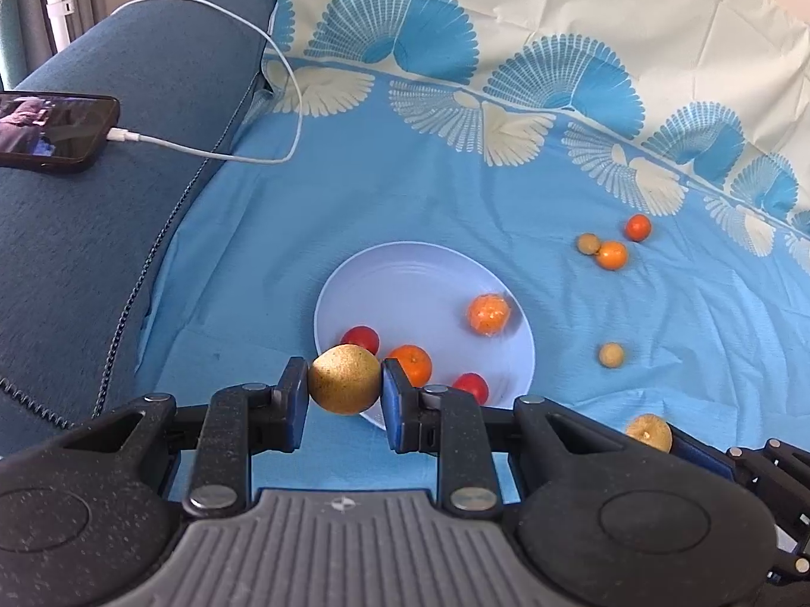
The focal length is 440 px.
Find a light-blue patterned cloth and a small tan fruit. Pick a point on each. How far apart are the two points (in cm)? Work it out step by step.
Light-blue patterned cloth: pixel (721, 310), depth ≈ 44.0 cm
Small tan fruit: pixel (344, 374), depth ≈ 13.2 cm
Difference in the image plane ≈ 51.3 cm
Depth difference = 44.0 - 13.2 = 30.8 cm
Straight-line distance = sqrt(difference in the image plane^2 + depth difference^2) = sqrt(51.3^2 + 30.8^2) = 59.8 cm
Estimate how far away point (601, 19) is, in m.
0.513
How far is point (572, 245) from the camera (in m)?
0.478
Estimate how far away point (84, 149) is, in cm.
24.2
